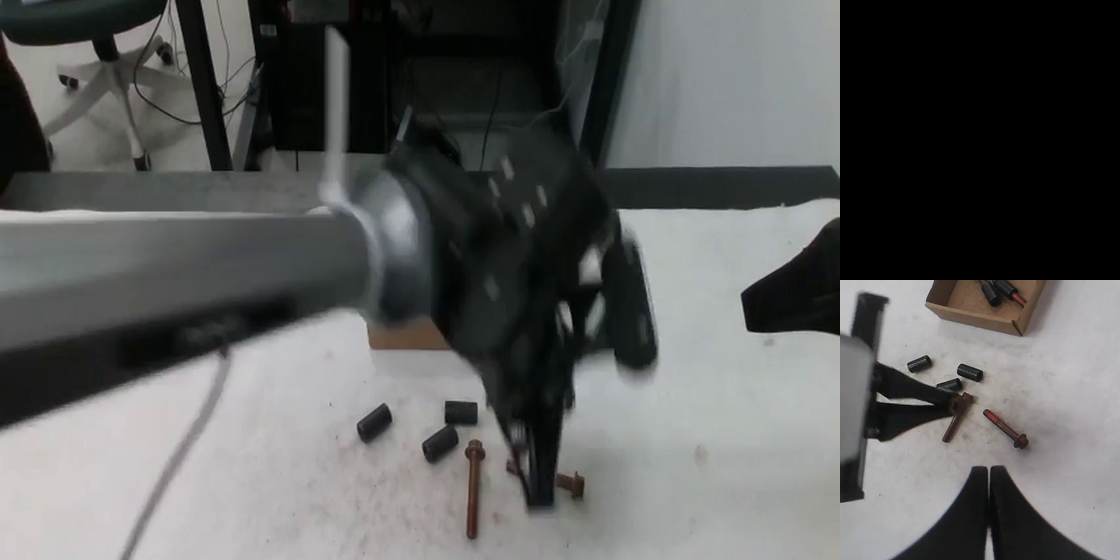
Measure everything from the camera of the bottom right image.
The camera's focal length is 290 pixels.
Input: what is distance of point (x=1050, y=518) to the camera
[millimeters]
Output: 324 mm
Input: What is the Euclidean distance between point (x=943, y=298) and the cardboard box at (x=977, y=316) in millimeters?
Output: 102 mm
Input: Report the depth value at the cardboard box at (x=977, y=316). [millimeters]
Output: 378 mm
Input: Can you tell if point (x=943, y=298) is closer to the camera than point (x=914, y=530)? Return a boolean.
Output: false
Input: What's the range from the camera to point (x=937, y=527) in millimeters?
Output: 75 mm
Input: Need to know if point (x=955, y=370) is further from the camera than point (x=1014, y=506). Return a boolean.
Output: true
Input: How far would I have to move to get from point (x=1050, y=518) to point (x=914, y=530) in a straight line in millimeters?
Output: 180 mm
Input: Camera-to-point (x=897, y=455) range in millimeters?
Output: 428 mm
